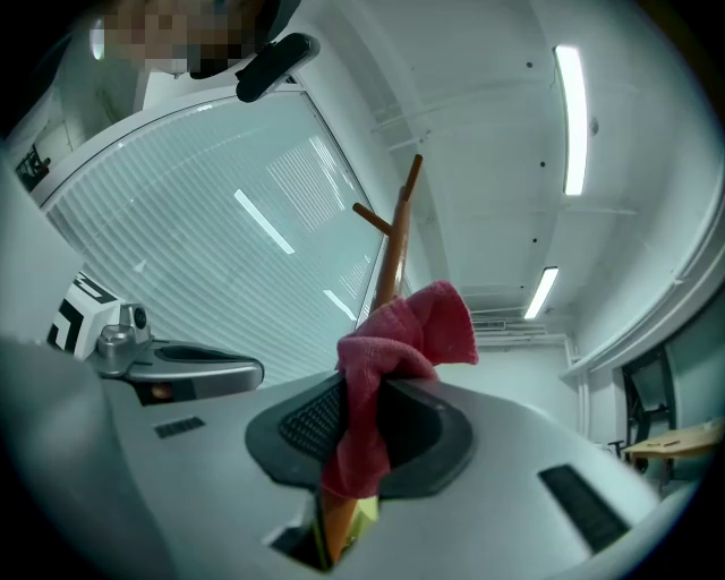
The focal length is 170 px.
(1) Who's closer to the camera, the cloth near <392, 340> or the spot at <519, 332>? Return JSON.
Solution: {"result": "cloth near <392, 340>"}
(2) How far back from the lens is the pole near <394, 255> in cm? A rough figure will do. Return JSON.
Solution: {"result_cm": 21}
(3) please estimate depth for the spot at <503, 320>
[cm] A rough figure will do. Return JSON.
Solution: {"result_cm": 268}
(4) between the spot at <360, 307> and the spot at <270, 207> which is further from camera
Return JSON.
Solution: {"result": "spot at <360, 307>"}
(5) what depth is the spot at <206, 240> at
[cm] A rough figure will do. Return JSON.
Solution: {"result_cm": 35}
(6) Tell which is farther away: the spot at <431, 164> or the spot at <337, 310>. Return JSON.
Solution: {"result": "spot at <431, 164>"}
